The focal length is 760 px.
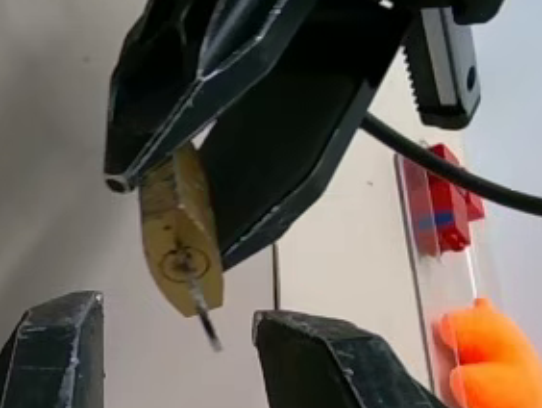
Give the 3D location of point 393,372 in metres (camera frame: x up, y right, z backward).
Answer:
(-0.017, 0.012, -0.081)

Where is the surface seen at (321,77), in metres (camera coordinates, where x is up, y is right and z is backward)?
(0.023, 0.009, -0.151)

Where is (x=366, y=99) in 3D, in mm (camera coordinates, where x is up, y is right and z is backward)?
(20, 17, -154)

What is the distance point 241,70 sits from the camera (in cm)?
10.6

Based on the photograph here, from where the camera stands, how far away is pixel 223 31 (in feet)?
0.343

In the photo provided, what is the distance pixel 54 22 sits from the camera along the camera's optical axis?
20.6cm

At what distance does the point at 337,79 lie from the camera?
150mm

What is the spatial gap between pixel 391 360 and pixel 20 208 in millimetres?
113

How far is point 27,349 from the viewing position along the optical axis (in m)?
0.089

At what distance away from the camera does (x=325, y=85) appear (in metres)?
0.150

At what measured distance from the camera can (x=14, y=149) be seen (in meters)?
0.175

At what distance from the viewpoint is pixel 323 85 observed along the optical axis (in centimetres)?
15.0

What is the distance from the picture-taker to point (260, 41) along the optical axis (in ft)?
0.358
